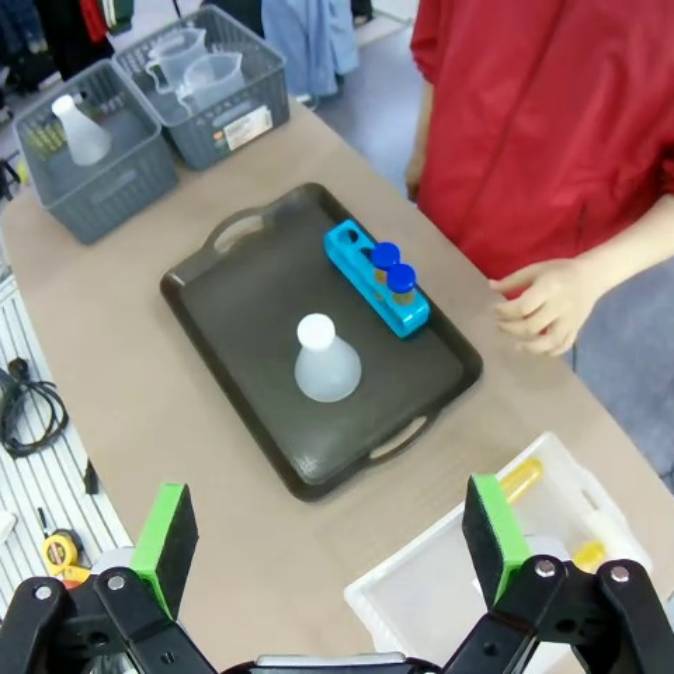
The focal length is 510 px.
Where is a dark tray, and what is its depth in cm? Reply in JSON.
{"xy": [242, 294], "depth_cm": 71.6}
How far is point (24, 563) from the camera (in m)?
0.74
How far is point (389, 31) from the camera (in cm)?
226.2
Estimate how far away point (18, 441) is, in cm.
82.1
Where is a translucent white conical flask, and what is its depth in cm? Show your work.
Pixel: (329, 368)
Endpoints: (298, 358), (358, 358)
Apparent size = 358 - 298 = 60 px
True size ≈ 7.1 cm
Distance from the camera = focal length * true size / apparent size = 510 * 7.1 / 60 = 60.4 cm
